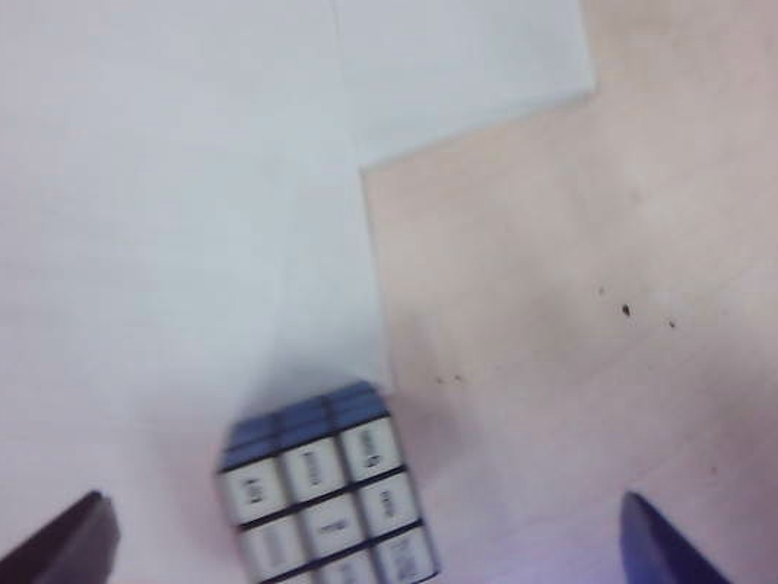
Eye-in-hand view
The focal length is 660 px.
What's the fingertip-to-target distance if the target is the cube near <329, 501>? (Unit: m) Answer: 0.127 meters
